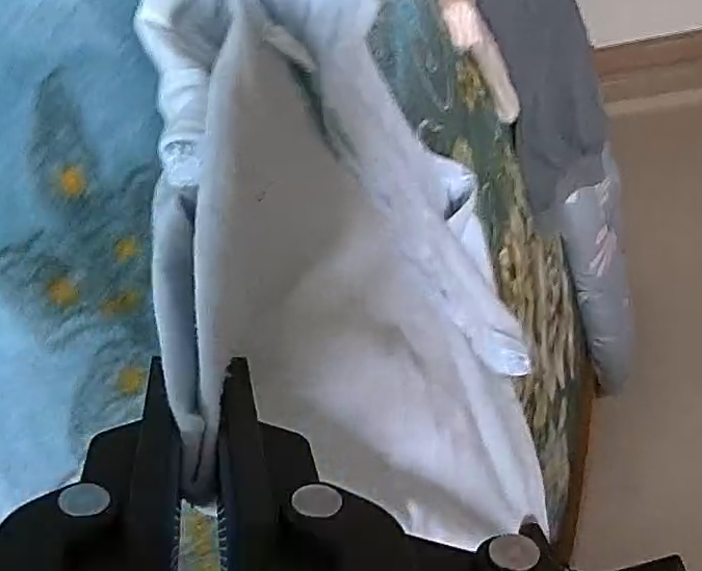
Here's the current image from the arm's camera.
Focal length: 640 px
farther one between pixel (x=99, y=285) and pixel (x=429, y=132): Pixel (x=429, y=132).
farther one between pixel (x=437, y=136) and pixel (x=112, y=304): Pixel (x=437, y=136).
farther one between pixel (x=672, y=285) and pixel (x=669, y=66): Pixel (x=669, y=66).
measured depth of pixel (x=676, y=425): 2116 millimeters.
pixel (x=669, y=66) ↔ pixel (x=676, y=425) distance: 2099 millimeters.
